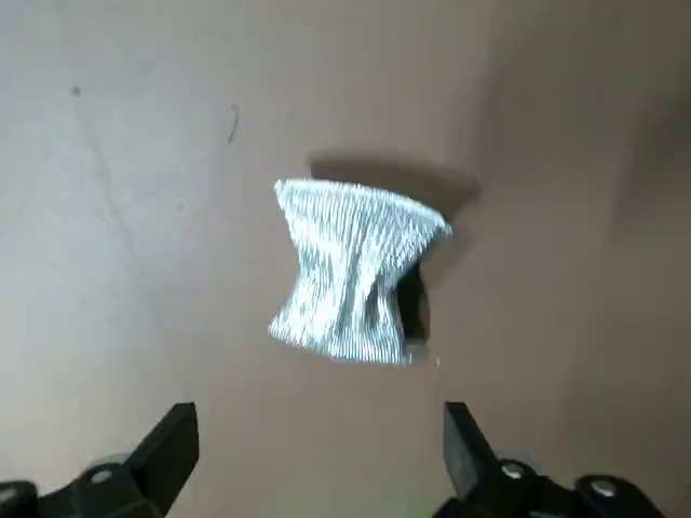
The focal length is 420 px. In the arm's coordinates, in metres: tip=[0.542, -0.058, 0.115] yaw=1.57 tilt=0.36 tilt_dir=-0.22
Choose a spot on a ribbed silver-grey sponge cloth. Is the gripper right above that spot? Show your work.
Ribbed silver-grey sponge cloth: at (351, 270)
Going straight down, the gripper lands at: (344, 290)
Gap right in the image ≈ 0.004 m
Gap up in the image ≈ 0.012 m
Image right, in the arm's axes = (cos(yaw), sin(yaw)) = (cos(1.57), sin(1.57)) = (0.001, 1.000)
Image up, in the arm's axes = (-sin(yaw), cos(yaw)) = (-1.000, 0.001)
Move = gap right × image right + gap up × image up = 0.004 × (0.001, 1.000) + 0.012 × (-1.000, 0.001) = (-0.012, 0.004) m
Target = tip + move = (0.542, -0.058) + (-0.012, 0.004) = (0.530, -0.054) m
Length of the move = √((-0.012)² + 0.004²) = 0.013 m
Lined up (within 0.02 m)? 0.013 < 0.02, so yes
